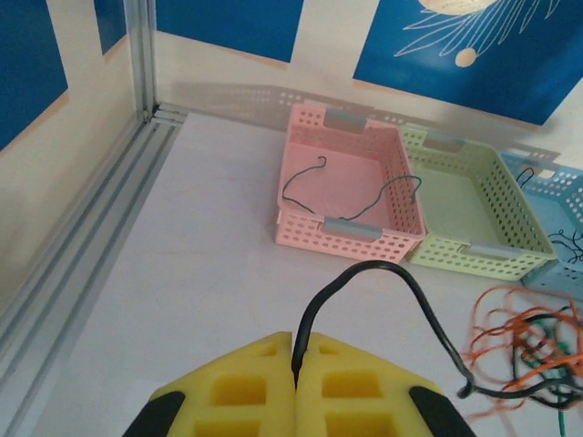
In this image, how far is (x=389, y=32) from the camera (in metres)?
0.629

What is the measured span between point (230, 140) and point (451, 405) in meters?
0.660

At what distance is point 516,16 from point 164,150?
64.7 centimetres

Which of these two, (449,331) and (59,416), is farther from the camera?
(449,331)

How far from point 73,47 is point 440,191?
65.0cm

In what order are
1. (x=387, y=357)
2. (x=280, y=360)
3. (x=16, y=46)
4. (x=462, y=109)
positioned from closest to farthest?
(x=280, y=360), (x=16, y=46), (x=387, y=357), (x=462, y=109)

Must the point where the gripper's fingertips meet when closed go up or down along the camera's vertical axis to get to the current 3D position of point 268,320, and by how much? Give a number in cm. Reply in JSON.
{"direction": "down", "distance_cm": 9.1}

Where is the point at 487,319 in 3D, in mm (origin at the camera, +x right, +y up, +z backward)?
(286, -148, -519)

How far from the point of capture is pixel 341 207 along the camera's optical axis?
1.998 ft

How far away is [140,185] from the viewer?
1.862ft

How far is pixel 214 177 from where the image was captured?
23.59 inches

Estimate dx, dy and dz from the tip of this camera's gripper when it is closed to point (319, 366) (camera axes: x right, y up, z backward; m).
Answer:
(0.004, 0.004, 0.020)

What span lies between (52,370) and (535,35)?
858mm

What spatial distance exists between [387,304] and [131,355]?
1.074 ft

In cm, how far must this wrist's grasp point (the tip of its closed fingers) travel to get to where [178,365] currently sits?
33.8

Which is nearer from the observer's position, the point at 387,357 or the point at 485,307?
the point at 387,357

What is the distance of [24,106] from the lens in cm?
38.8

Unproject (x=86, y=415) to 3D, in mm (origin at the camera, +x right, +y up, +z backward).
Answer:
(-194, -187, -334)

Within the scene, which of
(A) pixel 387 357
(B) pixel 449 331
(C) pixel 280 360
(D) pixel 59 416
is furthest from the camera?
(B) pixel 449 331

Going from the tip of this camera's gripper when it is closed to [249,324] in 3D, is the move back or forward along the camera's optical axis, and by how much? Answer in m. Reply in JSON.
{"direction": "forward", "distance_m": 0.339}

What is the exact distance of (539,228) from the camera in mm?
558

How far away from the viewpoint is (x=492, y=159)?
706 mm

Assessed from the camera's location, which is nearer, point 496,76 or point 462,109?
point 496,76

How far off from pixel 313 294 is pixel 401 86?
0.458 m

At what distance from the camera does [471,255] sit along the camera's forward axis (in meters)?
0.527

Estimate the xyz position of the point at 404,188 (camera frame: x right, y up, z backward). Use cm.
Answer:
(18.3, 4.9, -57.9)

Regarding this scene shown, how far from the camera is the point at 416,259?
549mm
